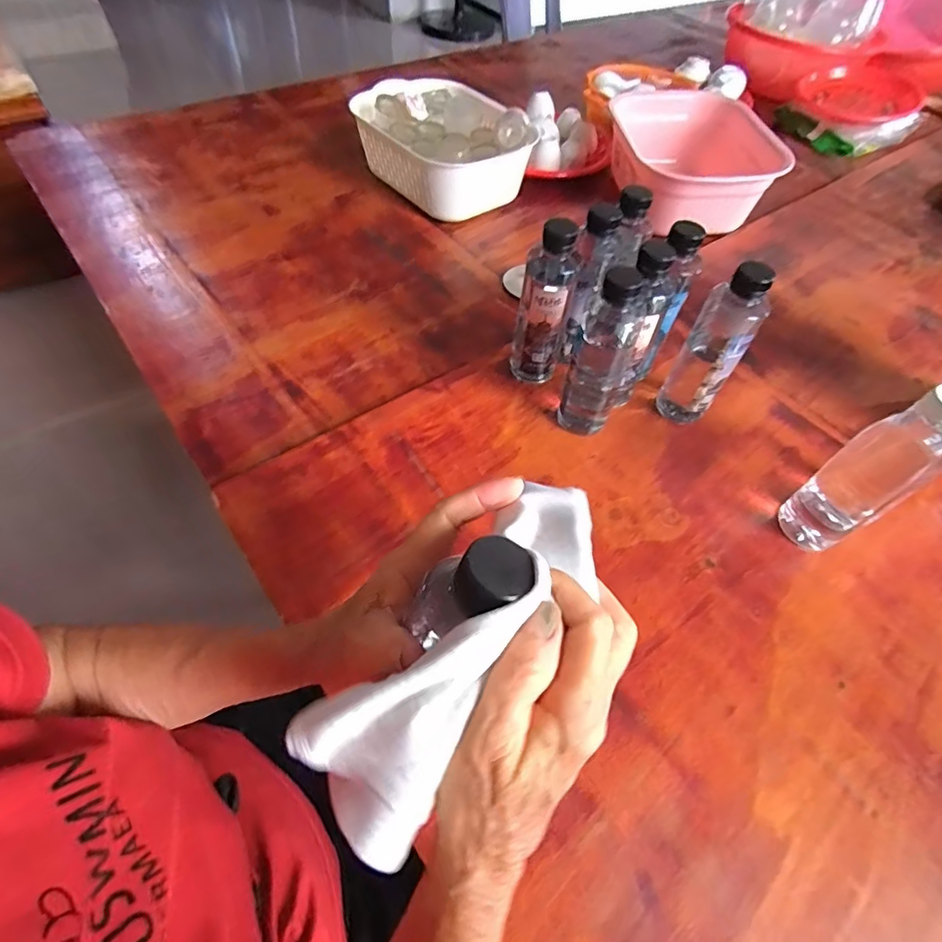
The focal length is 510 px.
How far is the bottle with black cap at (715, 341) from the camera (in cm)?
51.3
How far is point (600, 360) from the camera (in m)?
0.474
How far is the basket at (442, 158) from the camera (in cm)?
82.5
